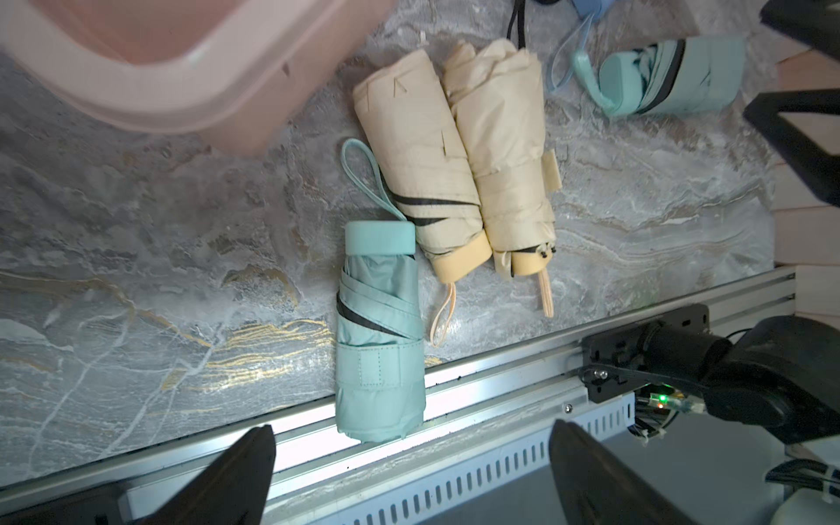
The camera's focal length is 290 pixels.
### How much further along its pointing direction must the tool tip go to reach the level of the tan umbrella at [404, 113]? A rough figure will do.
6 inches.

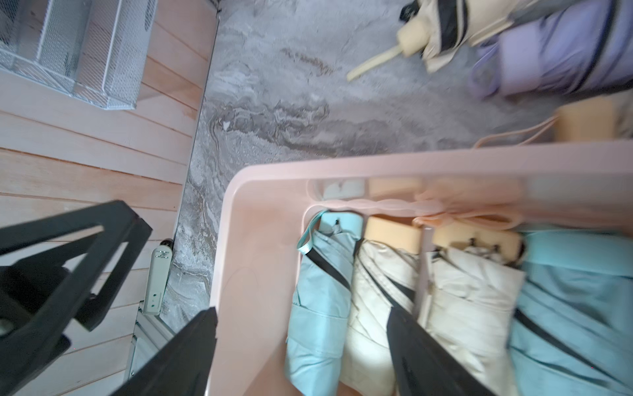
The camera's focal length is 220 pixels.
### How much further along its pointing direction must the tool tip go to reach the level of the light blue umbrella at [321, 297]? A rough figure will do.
3 inches.

